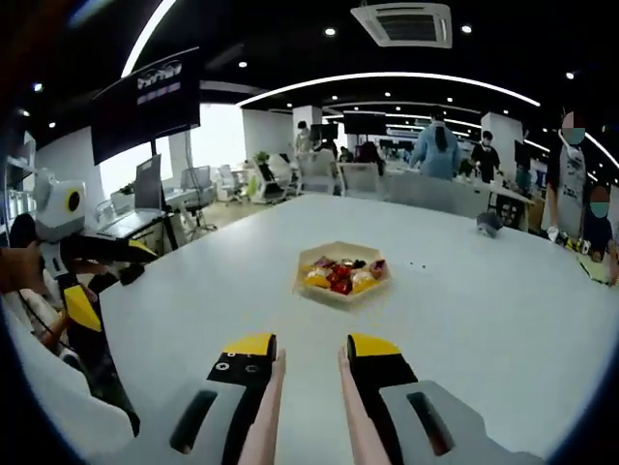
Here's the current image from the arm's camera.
Prompt: Which one is deeper in the image, the point at (x=260, y=134) or the point at (x=432, y=275)? Answer in a sentence.
Response: The point at (x=260, y=134) is deeper.

Prompt: Which one is deeper in the image, the point at (x=323, y=382) or the point at (x=380, y=131)? Answer in a sentence.
Response: The point at (x=380, y=131) is deeper.

Prompt: Which one is deeper in the image, the point at (x=297, y=398) or the point at (x=478, y=233)? Answer in a sentence.
Response: The point at (x=478, y=233) is deeper.

Prompt: Estimate the real-world distance between the point at (x=469, y=120) and the point at (x=323, y=382). Tell me briefly.
Response: 719.5 cm or so.

